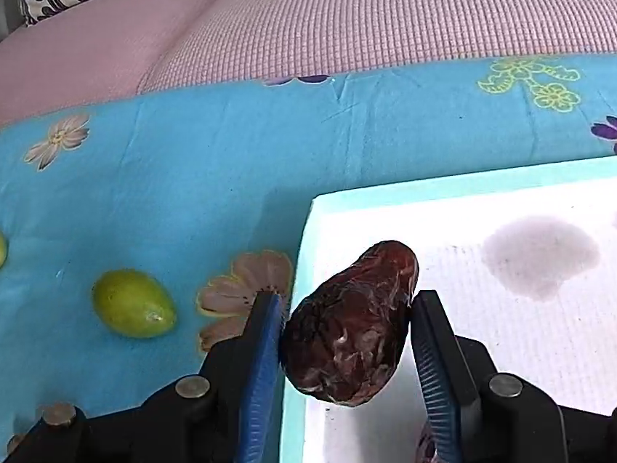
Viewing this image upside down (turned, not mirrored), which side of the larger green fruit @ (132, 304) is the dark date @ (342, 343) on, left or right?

left

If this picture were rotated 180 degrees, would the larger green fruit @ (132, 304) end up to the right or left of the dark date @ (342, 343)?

right

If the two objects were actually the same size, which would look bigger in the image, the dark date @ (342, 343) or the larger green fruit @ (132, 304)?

the dark date

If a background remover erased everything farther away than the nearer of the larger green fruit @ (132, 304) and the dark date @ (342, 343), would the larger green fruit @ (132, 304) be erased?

yes

